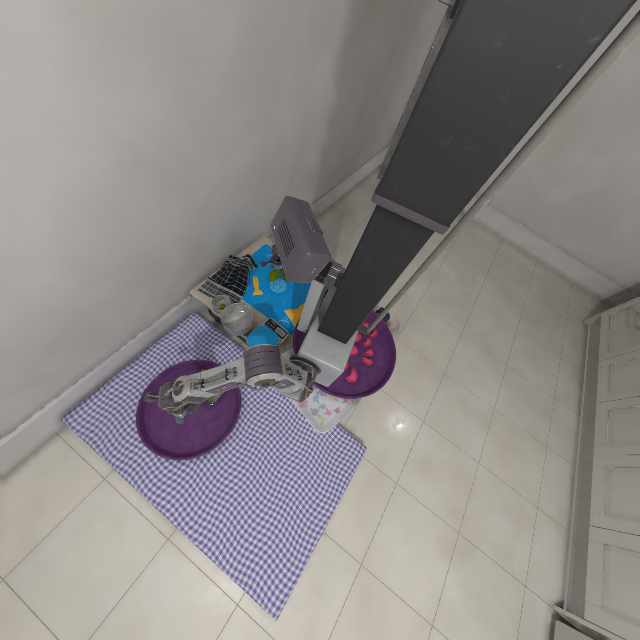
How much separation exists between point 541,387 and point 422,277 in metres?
1.201

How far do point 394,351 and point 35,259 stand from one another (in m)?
1.436

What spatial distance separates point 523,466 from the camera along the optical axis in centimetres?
163.7

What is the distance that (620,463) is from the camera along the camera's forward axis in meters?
1.461

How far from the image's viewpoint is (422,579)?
49.87 inches

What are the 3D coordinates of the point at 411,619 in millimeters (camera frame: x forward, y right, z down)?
(1191, 419, 1371)

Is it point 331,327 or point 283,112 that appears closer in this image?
point 331,327

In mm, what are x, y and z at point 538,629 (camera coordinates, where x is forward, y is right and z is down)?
(1273, 1069, 1515)

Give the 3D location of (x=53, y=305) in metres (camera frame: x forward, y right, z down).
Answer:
(0.861, -0.882, -0.048)

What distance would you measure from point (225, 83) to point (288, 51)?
1.108ft

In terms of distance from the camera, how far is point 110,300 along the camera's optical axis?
1035 mm

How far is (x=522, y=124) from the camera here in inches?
11.19

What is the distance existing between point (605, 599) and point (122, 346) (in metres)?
2.535

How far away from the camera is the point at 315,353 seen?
825 millimetres

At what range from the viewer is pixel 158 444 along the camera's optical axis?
1.194 m

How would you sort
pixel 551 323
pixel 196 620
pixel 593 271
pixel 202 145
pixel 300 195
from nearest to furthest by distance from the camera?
pixel 202 145, pixel 196 620, pixel 300 195, pixel 551 323, pixel 593 271

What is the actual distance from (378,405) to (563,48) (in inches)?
62.80

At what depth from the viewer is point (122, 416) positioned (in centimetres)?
123.0

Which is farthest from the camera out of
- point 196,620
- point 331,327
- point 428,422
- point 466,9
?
point 428,422

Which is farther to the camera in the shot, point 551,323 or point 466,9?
point 551,323

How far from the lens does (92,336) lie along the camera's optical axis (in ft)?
3.513

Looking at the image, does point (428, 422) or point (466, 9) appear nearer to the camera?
point (466, 9)

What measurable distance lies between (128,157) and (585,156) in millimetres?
3007
